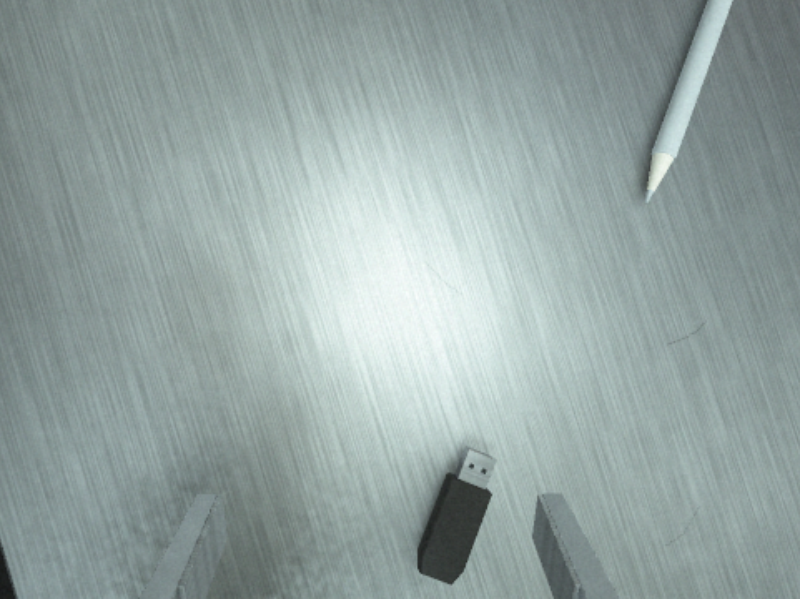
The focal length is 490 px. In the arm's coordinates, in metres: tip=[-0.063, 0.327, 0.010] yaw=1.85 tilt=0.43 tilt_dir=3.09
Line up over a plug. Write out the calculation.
Plug: at (456, 518)
Going straight down, the gripper lands at: (360, 459)
Offset right in the picture ≈ 0.035 m
Offset up in the picture ≈ -0.020 m
Picture right, in the arm's axes = (cos(yaw), sin(yaw)) = (cos(1.85), sin(1.85)) = (-0.276, 0.961)
Picture up, in the arm's axes = (-sin(yaw), cos(yaw)) = (-0.961, -0.276)
Move = offset right × picture right + offset up × picture up = 0.035 × (-0.276, 0.961) + (-0.020) × (-0.961, -0.276) = (0.010, 0.039) m
New position = tip + move = (-0.063, 0.327) + (0.010, 0.039) = (-0.053, 0.366) m
Length of the move = √(0.010² + 0.039²) = 0.040 m
Already lined up (within 0.02 m)? 0.040 ≥ 0.02, so no
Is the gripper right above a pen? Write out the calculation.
Pen: at (694, 72)
Going straight down, the gripper lands at: (360, 459)
Offset right in the picture ≈ 0.142 m
Offset up in the picture ≈ 0.158 m
Picture right, in the arm's axes = (cos(yaw), sin(yaw)) = (cos(1.85), sin(1.85)) = (-0.276, 0.961)
Picture up, in the arm's axes = (-sin(yaw), cos(yaw)) = (-0.961, -0.276)
Move = offset right × picture right + offset up × picture up = 0.142 × (-0.276, 0.961) + 0.158 × (-0.961, -0.276) = (-0.191, 0.093) m
New position = tip + move = (-0.063, 0.327) + (-0.191, 0.093) = (-0.254, 0.420) m
Length of the move = √((-0.191)² + 0.093²) = 0.212 m
Lined up (within 0.02 m)? 0.212 ≥ 0.02, so no
